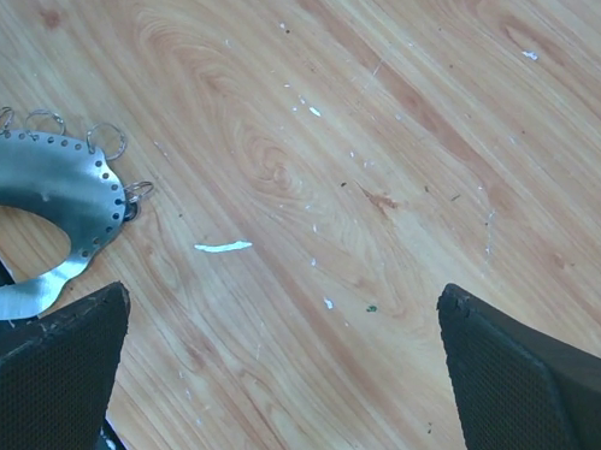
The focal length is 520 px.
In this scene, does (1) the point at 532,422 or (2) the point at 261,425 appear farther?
(2) the point at 261,425

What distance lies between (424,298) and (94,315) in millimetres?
218

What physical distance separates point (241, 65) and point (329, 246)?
0.453 ft

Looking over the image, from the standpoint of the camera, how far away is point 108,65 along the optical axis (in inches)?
13.80

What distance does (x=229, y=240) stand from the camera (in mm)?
314

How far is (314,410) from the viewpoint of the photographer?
286 mm

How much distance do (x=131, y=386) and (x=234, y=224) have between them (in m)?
0.110

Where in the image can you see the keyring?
[1, 219]

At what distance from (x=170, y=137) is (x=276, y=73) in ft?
0.270

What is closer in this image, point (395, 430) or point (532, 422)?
point (532, 422)

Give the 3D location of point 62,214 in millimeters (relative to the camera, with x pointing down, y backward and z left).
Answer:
(-6, -318, 146)

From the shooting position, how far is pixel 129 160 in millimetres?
330

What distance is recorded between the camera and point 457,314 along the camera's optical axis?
13.0cm

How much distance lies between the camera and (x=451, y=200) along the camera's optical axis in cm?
32.1

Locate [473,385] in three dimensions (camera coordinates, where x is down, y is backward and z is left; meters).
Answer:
(0.037, -0.118, -0.040)

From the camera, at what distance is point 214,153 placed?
0.331m

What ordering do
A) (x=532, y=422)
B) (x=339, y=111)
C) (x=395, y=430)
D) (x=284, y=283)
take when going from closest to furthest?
(x=532, y=422)
(x=395, y=430)
(x=284, y=283)
(x=339, y=111)

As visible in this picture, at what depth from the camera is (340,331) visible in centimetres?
29.8
